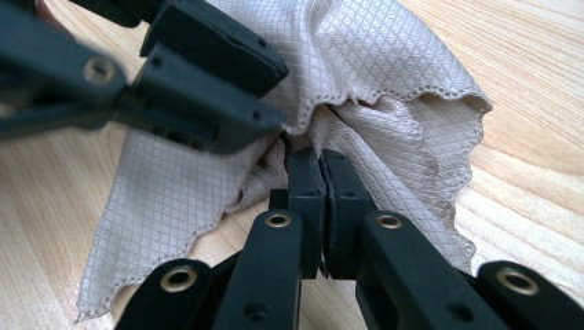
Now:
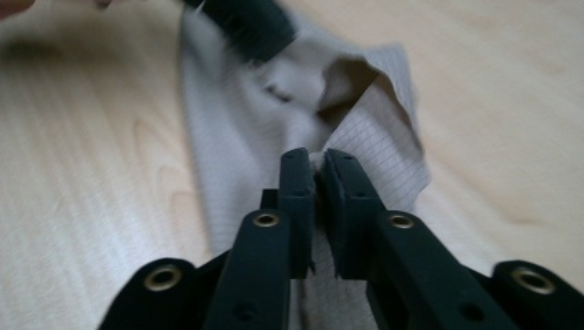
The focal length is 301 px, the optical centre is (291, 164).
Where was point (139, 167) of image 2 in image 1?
hidden
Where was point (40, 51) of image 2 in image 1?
out of view
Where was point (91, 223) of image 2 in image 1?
[26, 167]
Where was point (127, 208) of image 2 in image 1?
[62, 148]
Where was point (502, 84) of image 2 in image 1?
out of view
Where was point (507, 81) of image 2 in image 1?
out of view
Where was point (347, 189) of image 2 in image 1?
on the gripper
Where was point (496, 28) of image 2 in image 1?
out of view
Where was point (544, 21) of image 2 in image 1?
out of view
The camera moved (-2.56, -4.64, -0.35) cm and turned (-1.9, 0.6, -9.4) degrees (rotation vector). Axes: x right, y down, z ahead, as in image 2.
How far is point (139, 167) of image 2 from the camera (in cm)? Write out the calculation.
Match in image 1: hidden, so can't triangulate
Depth: about 13.9 cm
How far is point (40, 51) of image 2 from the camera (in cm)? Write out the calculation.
Match in image 1: out of view, so can't triangulate
Depth: about 16.9 cm
